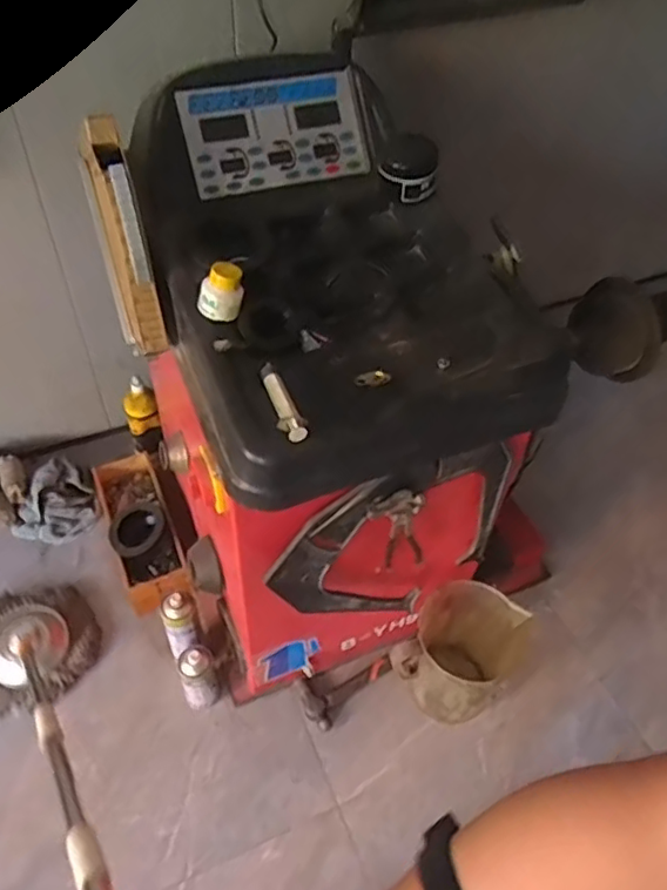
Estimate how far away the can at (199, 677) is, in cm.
129.5
